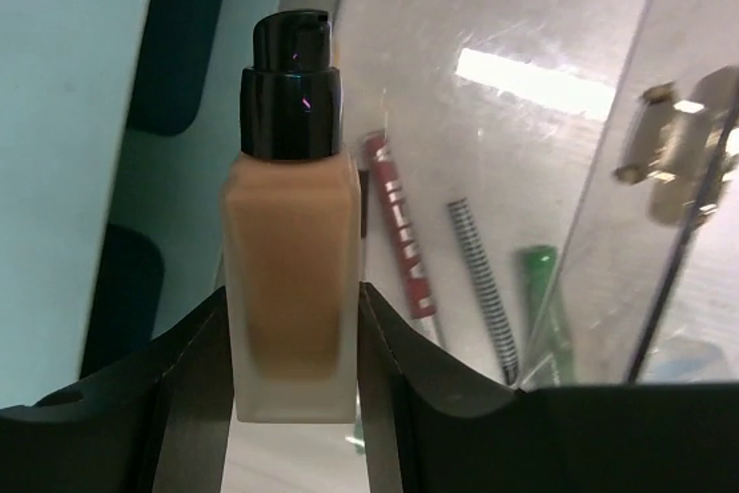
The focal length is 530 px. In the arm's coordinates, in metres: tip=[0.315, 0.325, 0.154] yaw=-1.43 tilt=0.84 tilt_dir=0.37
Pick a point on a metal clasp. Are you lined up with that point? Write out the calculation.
Metal clasp: pixel (686, 151)
Spot straight below the gripper: (297, 295)
Error right in the picture ≈ 0.143 m
Error up in the picture ≈ 0.047 m
Picture right, in the arm's axes = (cos(yaw), sin(yaw)) = (cos(-1.43), sin(-1.43)) = (0.140, -0.990)
Picture up, in the arm's axes = (-sin(yaw), cos(yaw)) = (0.990, 0.140)
Move = error right × picture right + error up × picture up = 0.143 × (0.140, -0.990) + 0.047 × (0.990, 0.140) = (0.067, -0.135) m
Target = tip + move = (0.315, 0.325) + (0.067, -0.135) = (0.382, 0.190) m
Length of the move = √(0.067² + (-0.135)²) = 0.151 m
Lined up (within 0.02 m)? 0.151 ≥ 0.02, so no
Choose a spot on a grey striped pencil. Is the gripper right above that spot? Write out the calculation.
Grey striped pencil: pixel (480, 284)
Spot straight below the gripper: (297, 295)
Error right in the picture ≈ 0.055 m
Error up in the picture ≈ -0.015 m (measured parallel to the ground, though from here the point appears above the landing spot)
Picture right, in the arm's axes = (cos(yaw), sin(yaw)) = (cos(-1.43), sin(-1.43)) = (0.140, -0.990)
Picture up, in the arm's axes = (-sin(yaw), cos(yaw)) = (0.990, 0.140)
Move = error right × picture right + error up × picture up = 0.055 × (0.140, -0.990) + (-0.015) × (0.990, 0.140) = (-0.007, -0.057) m
Target = tip + move = (0.315, 0.325) + (-0.007, -0.057) = (0.308, 0.268) m
Length of the move = √((-0.007)² + (-0.057)²) = 0.057 m
Lined up (within 0.02 m)? 0.057 ≥ 0.02, so no
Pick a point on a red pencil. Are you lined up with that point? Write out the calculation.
Red pencil: pixel (400, 224)
Spot straight below the gripper: (297, 295)
Error right in the picture ≈ 0.017 m
Error up in the picture ≈ 0.015 m
Picture right, in the arm's axes = (cos(yaw), sin(yaw)) = (cos(-1.43), sin(-1.43)) = (0.140, -0.990)
Picture up, in the arm's axes = (-sin(yaw), cos(yaw)) = (0.990, 0.140)
Move = error right × picture right + error up × picture up = 0.017 × (0.140, -0.990) + 0.015 × (0.990, 0.140) = (0.017, -0.015) m
Target = tip + move = (0.315, 0.325) + (0.017, -0.015) = (0.332, 0.310) m
Length of the move = √(0.017² + (-0.015)²) = 0.023 m
Lined up (within 0.02 m)? 0.023 ≥ 0.02, so no
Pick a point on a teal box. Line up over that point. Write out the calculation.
Teal box: pixel (7, 131)
Spot straight below the gripper: (297, 295)
Error right in the picture ≈ -0.065 m
Error up in the picture ≈ 0.046 m
Picture right, in the arm's axes = (cos(yaw), sin(yaw)) = (cos(-1.43), sin(-1.43)) = (0.140, -0.990)
Picture up, in the arm's axes = (-sin(yaw), cos(yaw)) = (0.990, 0.140)
Move = error right × picture right + error up × picture up = -0.065 × (0.140, -0.990) + 0.046 × (0.990, 0.140) = (0.036, 0.071) m
Target = tip + move = (0.315, 0.325) + (0.036, 0.071) = (0.351, 0.396) m
Length of the move = √(0.036² + 0.071²) = 0.080 m
Lined up to begin with (within 0.02 m)? 0.080 ≥ 0.02, so no
